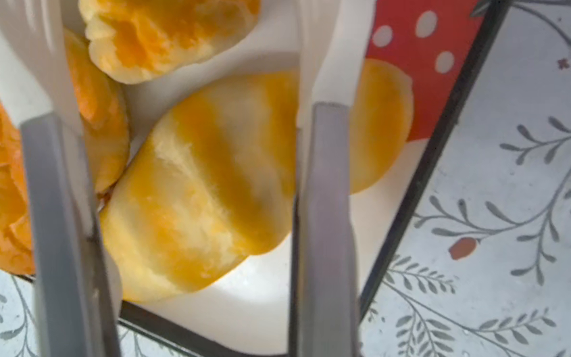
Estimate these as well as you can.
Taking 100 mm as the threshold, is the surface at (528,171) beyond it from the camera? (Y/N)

Y

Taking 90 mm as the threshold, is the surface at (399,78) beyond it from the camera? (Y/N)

Y

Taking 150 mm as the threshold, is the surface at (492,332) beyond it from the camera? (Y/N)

Y

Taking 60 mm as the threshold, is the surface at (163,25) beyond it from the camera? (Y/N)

Y

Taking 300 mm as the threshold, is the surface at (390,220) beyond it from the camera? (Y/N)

N

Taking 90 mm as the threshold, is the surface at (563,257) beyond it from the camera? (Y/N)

Y

